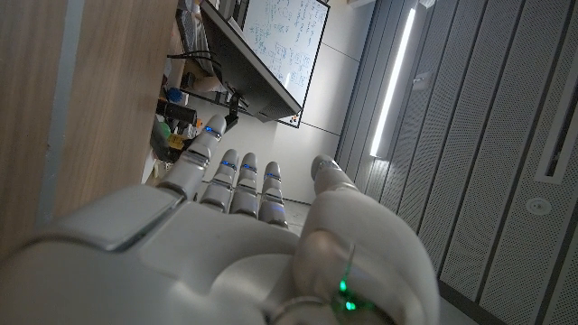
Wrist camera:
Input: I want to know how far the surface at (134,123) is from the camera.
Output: 0.339 m
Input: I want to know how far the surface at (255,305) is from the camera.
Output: 0.051 m
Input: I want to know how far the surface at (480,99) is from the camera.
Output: 1.199 m
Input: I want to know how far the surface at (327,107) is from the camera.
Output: 2.351 m
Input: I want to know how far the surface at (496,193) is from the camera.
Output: 1.058 m
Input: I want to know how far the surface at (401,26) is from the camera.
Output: 1.893 m
